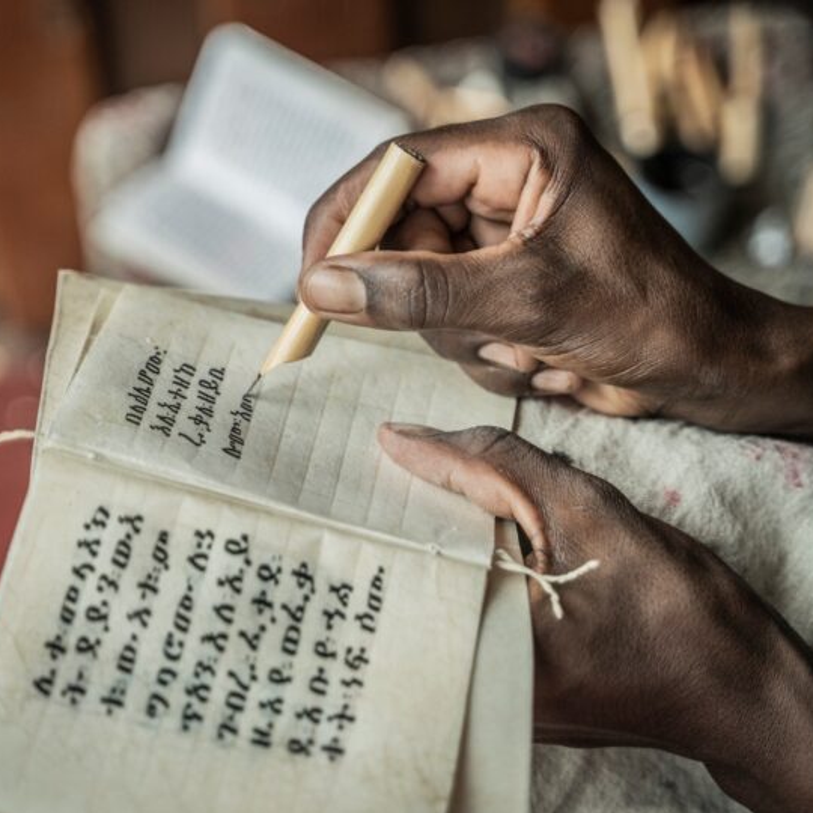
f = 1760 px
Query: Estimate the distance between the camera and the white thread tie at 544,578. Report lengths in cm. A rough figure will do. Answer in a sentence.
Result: The white thread tie at 544,578 appears at a camera distance of 52 cm.
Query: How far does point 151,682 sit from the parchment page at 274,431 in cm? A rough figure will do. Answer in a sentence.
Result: The straight-line distance between the parchment page at 274,431 and point 151,682 is 10 cm.
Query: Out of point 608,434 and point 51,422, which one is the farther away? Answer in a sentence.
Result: Given point 608,434 and point 51,422, the farther one from the lens is point 608,434.
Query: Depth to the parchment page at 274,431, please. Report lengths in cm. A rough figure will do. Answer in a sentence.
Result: From the viewpoint of this photo, the parchment page at 274,431 is 56 cm away.
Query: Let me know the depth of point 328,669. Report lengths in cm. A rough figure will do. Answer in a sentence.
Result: Point 328,669 sits 51 cm from the camera.
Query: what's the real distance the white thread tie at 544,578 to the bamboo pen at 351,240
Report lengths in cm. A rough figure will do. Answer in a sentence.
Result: As the crow flies, the white thread tie at 544,578 to the bamboo pen at 351,240 is 13 cm.
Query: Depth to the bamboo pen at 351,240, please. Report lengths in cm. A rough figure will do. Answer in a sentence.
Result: The depth of the bamboo pen at 351,240 is 57 cm.
